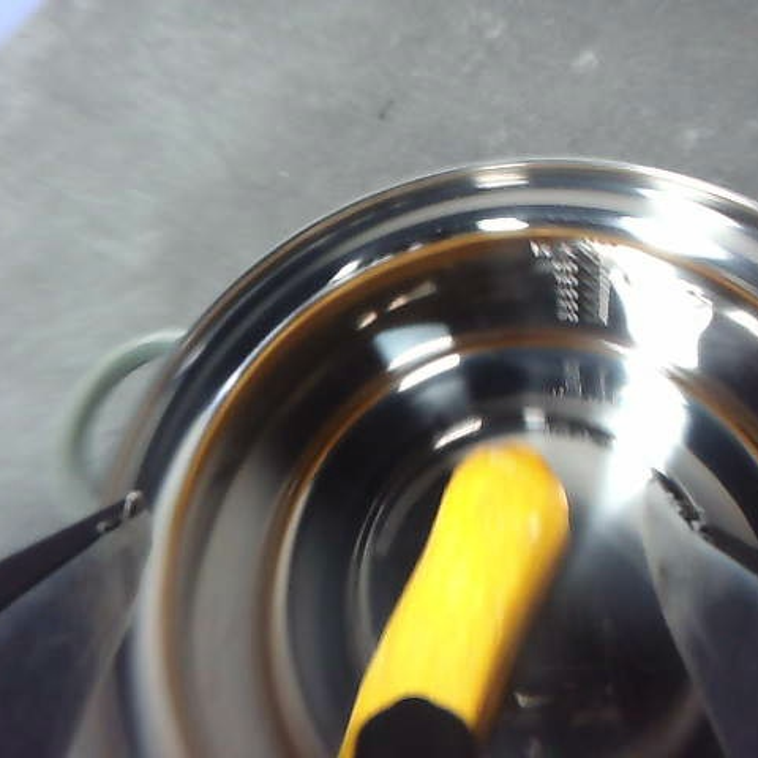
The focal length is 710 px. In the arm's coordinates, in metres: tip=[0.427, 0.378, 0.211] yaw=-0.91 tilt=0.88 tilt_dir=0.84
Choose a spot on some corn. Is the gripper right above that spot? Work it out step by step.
Corn: pixel (466, 597)
Where the gripper would land: (465, 610)
Error right in the image ≈ 0.001 m
Error up in the image ≈ 0.004 m
Image right, in the arm's axes = (cos(yaw), sin(yaw)) = (cos(-0.91), sin(-0.91)) = (0.614, -0.790)
Image up, in the arm's axes = (-sin(yaw), cos(yaw)) = (0.790, 0.614)
Move = error right × image right + error up × image up = 0.001 × (0.614, -0.790) + 0.004 × (0.790, 0.614) = (0.004, 0.002) m
Goal = tip + move = (0.427, 0.378) + (0.004, 0.002) = (0.431, 0.380) m
Length of the move = √(0.004² + 0.002²) = 0.004 m
Lined up (within 0.02 m)? 0.004 < 0.02, so yes
